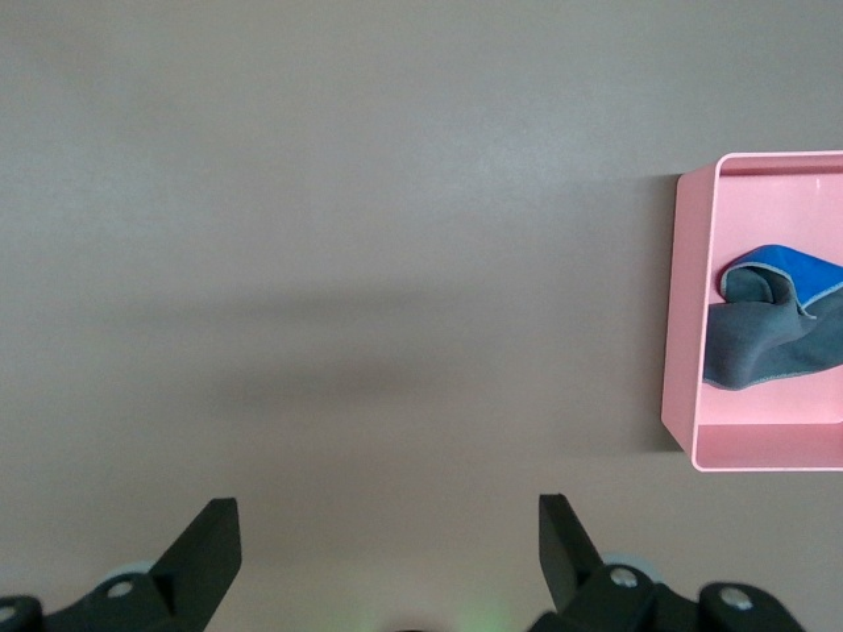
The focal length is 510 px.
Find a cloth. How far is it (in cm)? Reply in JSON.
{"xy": [777, 328], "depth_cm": 54.7}
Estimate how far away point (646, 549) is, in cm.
66.1
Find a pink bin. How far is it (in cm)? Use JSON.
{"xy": [742, 203], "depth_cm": 57.3}
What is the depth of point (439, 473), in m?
0.651
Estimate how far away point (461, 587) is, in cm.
68.3
